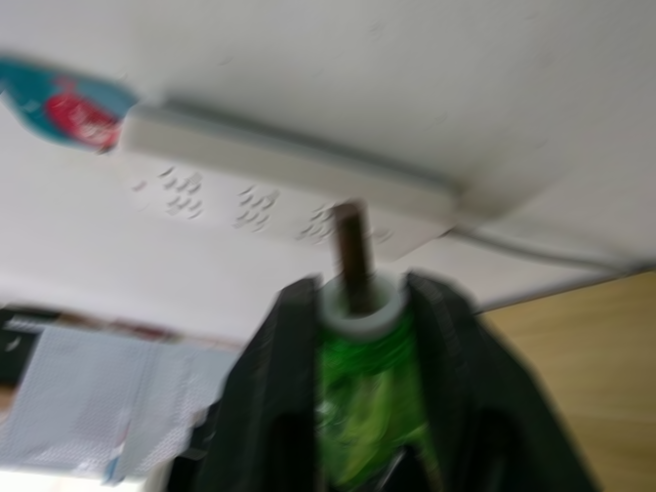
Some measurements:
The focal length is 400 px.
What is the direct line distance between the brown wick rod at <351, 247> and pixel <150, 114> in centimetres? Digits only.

14.4

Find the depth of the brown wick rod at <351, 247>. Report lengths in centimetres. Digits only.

8.7

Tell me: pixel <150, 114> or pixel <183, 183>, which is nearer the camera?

pixel <150, 114>

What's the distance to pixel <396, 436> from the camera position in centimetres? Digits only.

9.5

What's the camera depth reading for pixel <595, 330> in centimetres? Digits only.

31.1

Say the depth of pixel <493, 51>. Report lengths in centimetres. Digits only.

15.1

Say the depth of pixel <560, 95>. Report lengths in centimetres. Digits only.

16.4

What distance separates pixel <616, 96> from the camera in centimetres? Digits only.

16.0

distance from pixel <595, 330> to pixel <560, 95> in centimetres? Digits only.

22.6

